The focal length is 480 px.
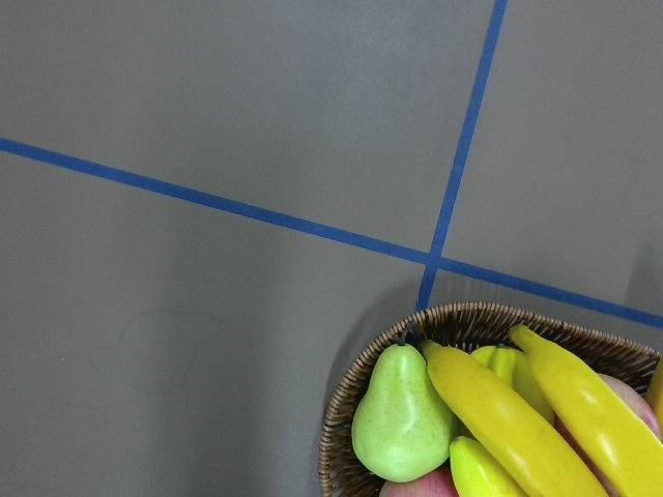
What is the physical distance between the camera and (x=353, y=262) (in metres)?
0.39

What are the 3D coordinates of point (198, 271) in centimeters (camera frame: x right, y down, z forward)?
(-10.8, 2.0, 38.8)

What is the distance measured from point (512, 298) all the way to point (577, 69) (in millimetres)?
201

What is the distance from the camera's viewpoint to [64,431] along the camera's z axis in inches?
15.08

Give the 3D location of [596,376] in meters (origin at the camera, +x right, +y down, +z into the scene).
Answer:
(0.164, 0.080, 0.295)

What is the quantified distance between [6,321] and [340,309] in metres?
0.27

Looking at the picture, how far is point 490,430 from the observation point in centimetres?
29.1

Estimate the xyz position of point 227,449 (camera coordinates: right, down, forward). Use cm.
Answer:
(-8.5, 16.5, 38.8)

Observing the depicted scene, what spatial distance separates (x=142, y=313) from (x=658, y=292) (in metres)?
0.43

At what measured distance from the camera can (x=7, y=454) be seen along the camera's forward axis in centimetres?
38.1

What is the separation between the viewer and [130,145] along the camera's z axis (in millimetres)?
387

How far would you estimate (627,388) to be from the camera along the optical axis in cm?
33.6

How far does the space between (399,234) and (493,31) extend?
188 mm

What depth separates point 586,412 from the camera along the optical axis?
0.932 feet

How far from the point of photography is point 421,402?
1.057 feet

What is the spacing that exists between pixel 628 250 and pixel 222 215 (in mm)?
341

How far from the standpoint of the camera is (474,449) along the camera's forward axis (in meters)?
0.30

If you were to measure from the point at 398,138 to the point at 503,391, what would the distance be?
0.695 feet
